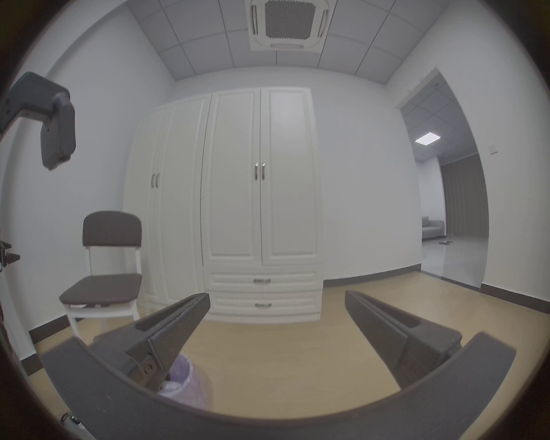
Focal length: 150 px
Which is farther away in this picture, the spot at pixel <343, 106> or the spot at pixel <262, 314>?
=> the spot at pixel <343, 106>
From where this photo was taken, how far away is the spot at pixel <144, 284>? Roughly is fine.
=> approximately 36 inches
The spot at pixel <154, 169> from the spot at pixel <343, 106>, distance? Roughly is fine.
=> approximately 84 inches
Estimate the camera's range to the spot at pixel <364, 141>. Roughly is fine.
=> approximately 58 inches
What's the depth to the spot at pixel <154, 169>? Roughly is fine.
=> approximately 36 inches
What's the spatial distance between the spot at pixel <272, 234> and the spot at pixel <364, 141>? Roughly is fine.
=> approximately 63 inches
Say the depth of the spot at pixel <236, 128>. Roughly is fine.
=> approximately 37 inches
